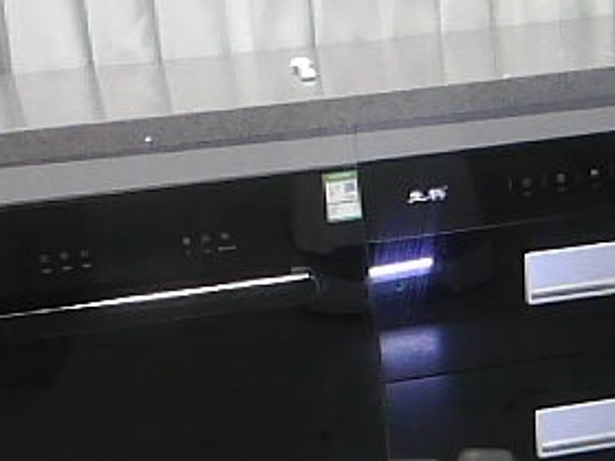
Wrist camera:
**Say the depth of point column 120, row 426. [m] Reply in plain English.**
In this image, the depth of point column 120, row 426 is roughly 1.49 m.

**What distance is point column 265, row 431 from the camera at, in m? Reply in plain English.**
Point column 265, row 431 appears at a camera distance of 1.51 m.

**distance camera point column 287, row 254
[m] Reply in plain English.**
The distance between the camera and point column 287, row 254 comes out to 1.45 m.

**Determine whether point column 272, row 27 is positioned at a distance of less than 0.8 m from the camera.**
nope

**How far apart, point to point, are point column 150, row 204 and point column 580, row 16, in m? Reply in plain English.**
The vector from point column 150, row 204 to point column 580, row 16 has a length of 0.99 m.

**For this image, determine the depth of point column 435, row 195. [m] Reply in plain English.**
The camera depth at point column 435, row 195 is 1.43 m.

